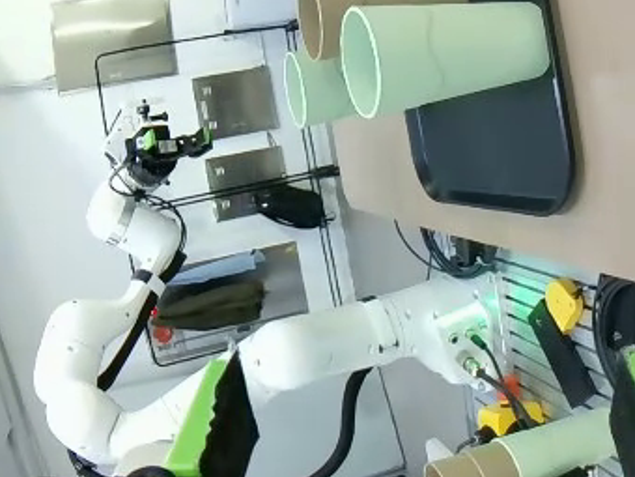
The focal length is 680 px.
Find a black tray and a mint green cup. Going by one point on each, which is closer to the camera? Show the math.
Black tray: at (495, 146), depth: about 67.5 cm
Mint green cup: at (408, 57), depth: about 48.7 cm
Depths: 48.7 < 67.5
Answer: mint green cup
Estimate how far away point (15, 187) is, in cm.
377.8
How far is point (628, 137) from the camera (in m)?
0.48
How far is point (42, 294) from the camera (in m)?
3.86
